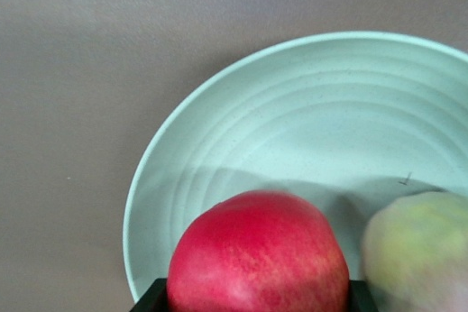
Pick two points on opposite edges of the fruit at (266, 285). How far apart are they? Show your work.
Real span ≈ 6.9 cm
Opposite edges: (168, 285), (348, 285)
Span in the image = 348 - 168 = 180 px
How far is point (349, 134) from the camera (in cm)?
17.3
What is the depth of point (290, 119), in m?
0.17
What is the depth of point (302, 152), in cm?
17.7
